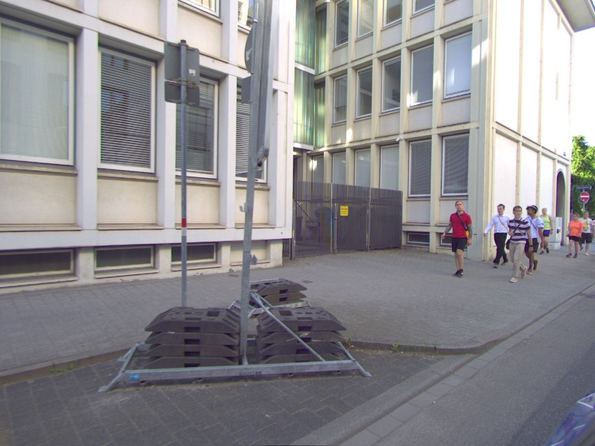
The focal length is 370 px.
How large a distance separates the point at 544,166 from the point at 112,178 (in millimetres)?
17080

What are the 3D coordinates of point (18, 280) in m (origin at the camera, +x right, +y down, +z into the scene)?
(-4.05, 0.80, 5.32)

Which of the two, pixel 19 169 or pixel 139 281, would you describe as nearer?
pixel 19 169

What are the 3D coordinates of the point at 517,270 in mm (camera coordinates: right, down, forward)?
(5307, 1091, 8991)

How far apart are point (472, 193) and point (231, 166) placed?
27.2ft

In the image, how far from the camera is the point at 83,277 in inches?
230

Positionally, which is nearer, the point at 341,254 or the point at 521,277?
the point at 521,277

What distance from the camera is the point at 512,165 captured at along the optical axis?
13.4m

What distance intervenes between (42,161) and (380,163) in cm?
1189

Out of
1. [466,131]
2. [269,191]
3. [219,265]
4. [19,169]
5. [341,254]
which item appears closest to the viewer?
[19,169]

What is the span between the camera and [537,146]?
50.1 ft

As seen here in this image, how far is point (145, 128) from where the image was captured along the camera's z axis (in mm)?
6617

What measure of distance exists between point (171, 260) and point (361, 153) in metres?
10.7

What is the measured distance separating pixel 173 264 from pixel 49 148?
273cm

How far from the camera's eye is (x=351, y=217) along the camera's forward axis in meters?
11.6

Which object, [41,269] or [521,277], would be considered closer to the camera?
[41,269]

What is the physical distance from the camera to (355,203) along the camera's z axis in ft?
38.5

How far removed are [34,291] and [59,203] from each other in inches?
51.0

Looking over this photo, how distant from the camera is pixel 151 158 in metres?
6.65

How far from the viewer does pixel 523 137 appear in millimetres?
13789

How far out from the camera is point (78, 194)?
5784 mm

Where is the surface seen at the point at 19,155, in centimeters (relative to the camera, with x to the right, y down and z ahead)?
(-407, -94, 534)

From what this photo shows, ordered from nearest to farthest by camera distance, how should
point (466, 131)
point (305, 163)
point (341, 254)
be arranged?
1. point (341, 254)
2. point (466, 131)
3. point (305, 163)
